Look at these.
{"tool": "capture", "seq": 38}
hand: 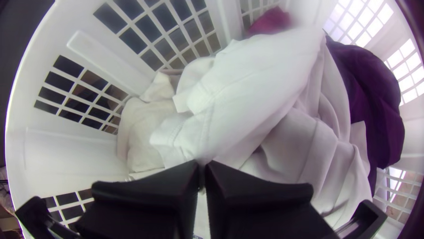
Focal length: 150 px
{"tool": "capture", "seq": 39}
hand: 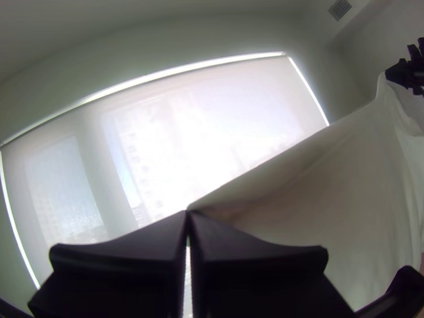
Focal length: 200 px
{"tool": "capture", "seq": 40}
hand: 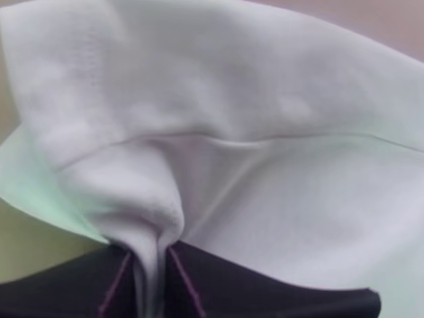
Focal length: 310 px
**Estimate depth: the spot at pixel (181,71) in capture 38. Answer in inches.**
Roughly 8.0 inches from the viewpoint.

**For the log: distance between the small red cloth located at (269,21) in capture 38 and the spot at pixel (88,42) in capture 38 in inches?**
approx 9.3 inches

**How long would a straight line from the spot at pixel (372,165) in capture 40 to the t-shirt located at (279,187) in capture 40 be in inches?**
Straight line: 2.5 inches.

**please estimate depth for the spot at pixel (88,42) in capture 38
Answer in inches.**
Depth: 3.8 inches.

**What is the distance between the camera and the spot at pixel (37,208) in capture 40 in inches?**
Its depth is about 3.9 inches.

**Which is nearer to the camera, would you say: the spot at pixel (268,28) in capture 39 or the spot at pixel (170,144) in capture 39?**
Looks like the spot at pixel (170,144) in capture 39.

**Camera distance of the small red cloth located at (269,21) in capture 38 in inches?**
6.9 inches from the camera.

